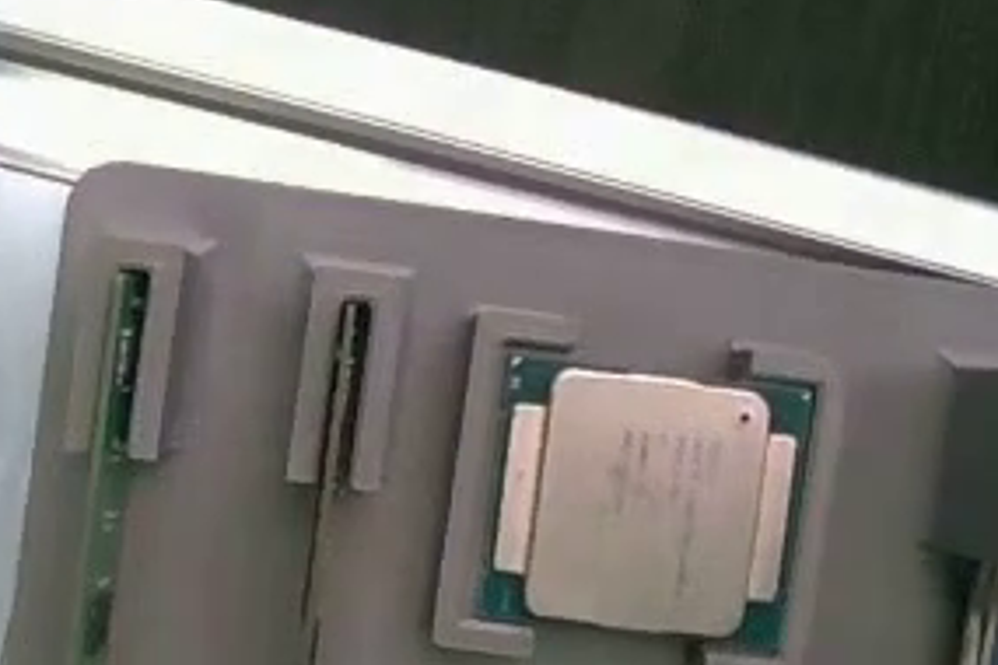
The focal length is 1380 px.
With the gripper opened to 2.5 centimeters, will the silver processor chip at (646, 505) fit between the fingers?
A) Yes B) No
B
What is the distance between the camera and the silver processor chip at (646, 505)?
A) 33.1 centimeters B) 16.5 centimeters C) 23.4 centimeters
C
